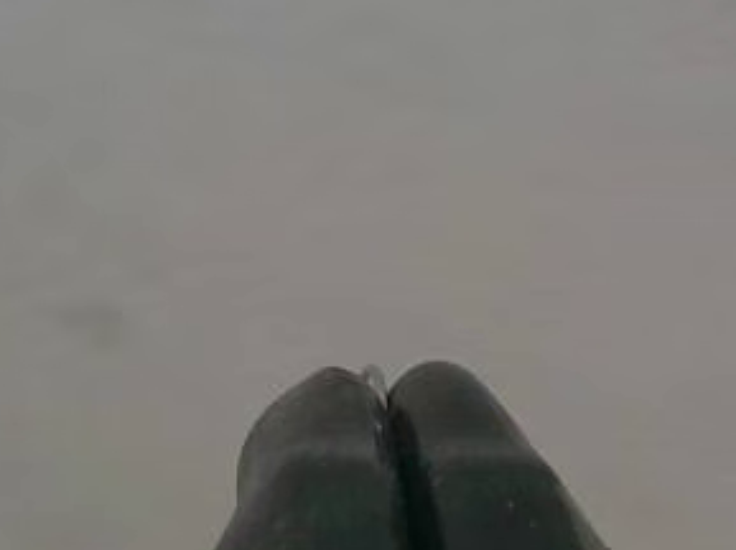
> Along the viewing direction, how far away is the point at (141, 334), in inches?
Close to 15.3 inches.
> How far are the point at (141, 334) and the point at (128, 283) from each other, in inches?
Roughly 0.8 inches.
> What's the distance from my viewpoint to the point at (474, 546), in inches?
Approximately 2.6 inches.
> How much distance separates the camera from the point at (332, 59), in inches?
12.2 inches, roughly.
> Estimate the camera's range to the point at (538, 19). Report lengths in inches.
Approximately 10.8 inches.
